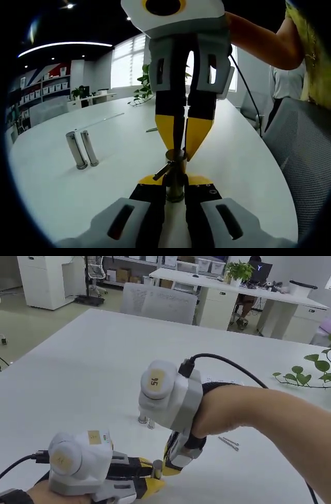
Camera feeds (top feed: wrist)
[request] The shiny round metal pin near (176, 180) is how far from the camera? Round it. Use a full sentence.
[reply] From the lens, the shiny round metal pin near (176, 180) is about 0.10m away.
[request] is point (84, 82) behind point (255, 69) depth-wise
[reply] Yes.
[request] Which one is more in the foreground, point (122, 52) or the thin cotter pin near (164, 169)? Use a full sentence.
[reply] In the depth comparison of point (122, 52) and the thin cotter pin near (164, 169), the closer one is the thin cotter pin near (164, 169).
[request] How far off is point (243, 132) from whoever took this picture? Round it. Tell me briefly.
[reply] Along the camera's viewing axis, point (243, 132) is 0.30m out.
